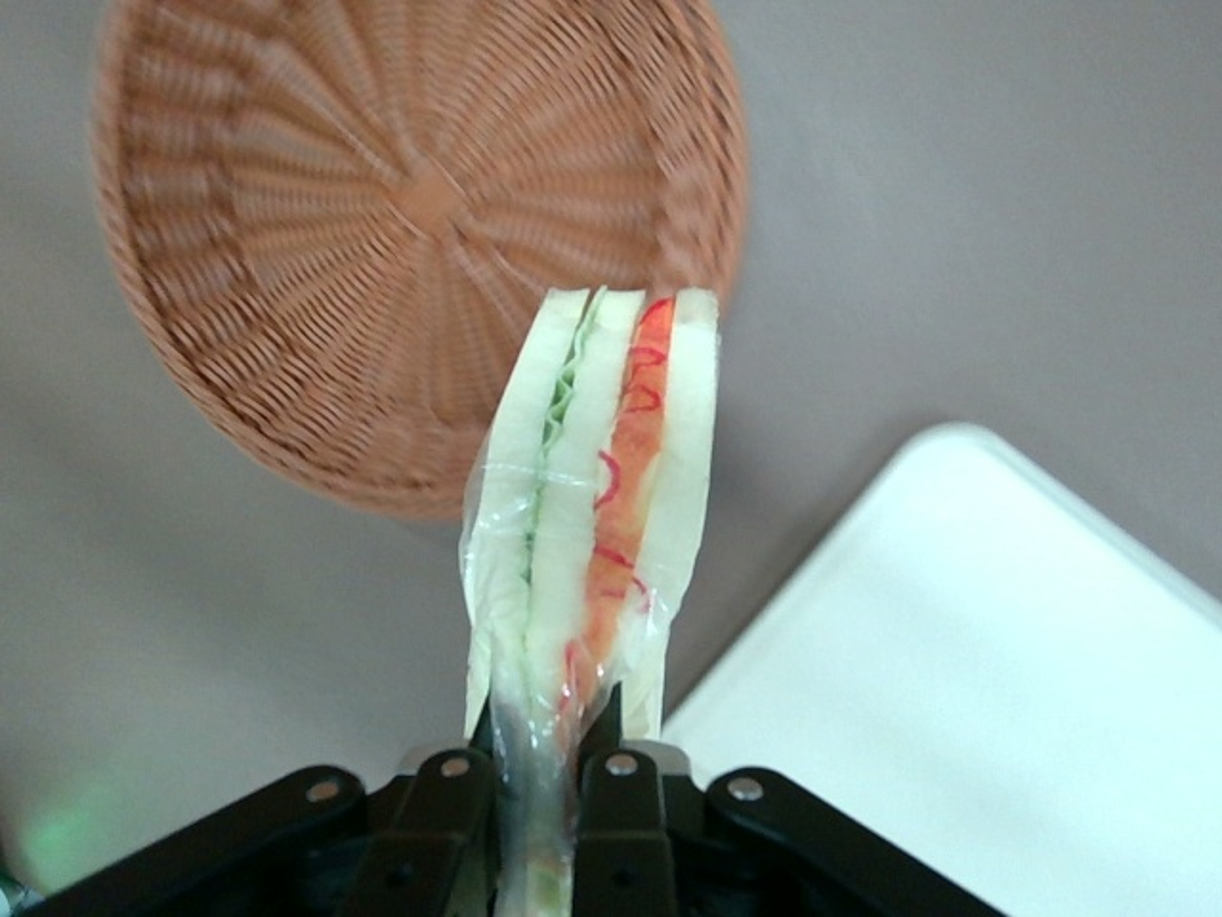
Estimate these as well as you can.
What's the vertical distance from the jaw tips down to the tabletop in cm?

24.0 centimeters.

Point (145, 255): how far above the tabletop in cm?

4.6 centimeters.

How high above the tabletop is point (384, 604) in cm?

0.0 centimeters.

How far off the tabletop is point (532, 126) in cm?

1.5 centimeters.

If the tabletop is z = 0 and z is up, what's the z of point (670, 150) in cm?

2.3 centimeters.

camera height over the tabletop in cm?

38.3 centimeters.

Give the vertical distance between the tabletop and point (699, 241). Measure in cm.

4.5 centimeters.

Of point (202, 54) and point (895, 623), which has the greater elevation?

Point (202, 54).

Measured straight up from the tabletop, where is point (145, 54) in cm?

4.5 centimeters.

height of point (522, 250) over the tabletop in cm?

1.5 centimeters.

